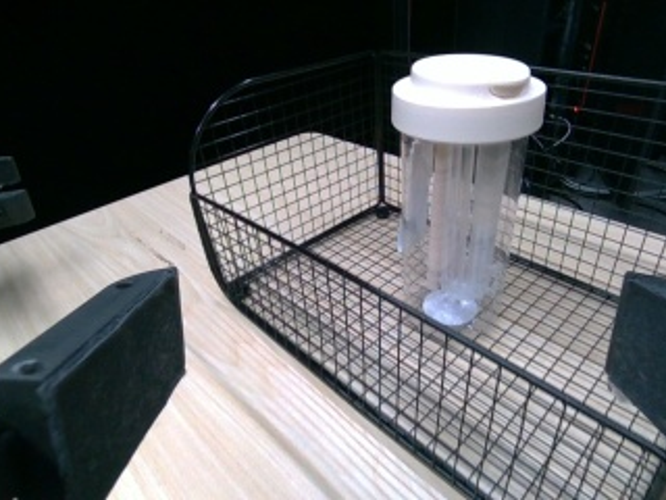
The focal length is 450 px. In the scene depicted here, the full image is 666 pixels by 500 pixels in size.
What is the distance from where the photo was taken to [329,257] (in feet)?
1.381

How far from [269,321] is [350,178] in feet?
0.880

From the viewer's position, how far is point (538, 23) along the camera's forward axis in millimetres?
1381

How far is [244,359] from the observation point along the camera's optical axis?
12.93 inches

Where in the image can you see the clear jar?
[465,196]

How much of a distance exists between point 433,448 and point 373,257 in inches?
7.74

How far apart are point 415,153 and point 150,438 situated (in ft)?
0.768

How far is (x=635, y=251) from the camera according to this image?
0.391 meters

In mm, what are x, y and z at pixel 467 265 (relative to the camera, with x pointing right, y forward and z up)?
(83, 275, -10)

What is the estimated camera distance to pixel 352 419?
27.8cm

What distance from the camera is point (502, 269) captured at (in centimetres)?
29.0

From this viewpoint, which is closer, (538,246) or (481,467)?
(481,467)

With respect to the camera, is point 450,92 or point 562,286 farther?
point 562,286

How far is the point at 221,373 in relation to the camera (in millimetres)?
319

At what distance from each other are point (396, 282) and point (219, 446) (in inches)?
7.37

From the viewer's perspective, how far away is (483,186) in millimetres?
245

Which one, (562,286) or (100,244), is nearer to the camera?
(562,286)

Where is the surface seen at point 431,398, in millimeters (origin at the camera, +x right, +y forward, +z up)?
(62, 281, -93)
